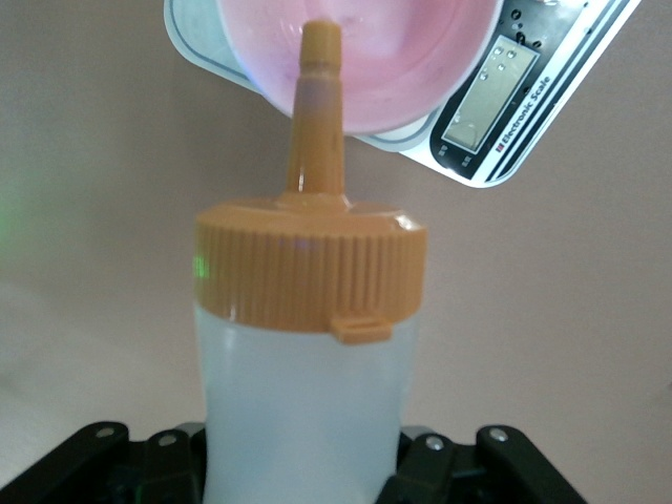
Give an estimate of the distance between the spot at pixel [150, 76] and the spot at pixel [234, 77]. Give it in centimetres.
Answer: Close to 8.3 cm.
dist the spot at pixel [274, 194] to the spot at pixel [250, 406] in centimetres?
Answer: That's roughly 22.2 cm.
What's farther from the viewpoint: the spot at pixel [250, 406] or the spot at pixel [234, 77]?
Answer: The spot at pixel [234, 77] lies farther out.
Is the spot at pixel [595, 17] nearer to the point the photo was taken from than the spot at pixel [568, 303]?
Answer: Yes
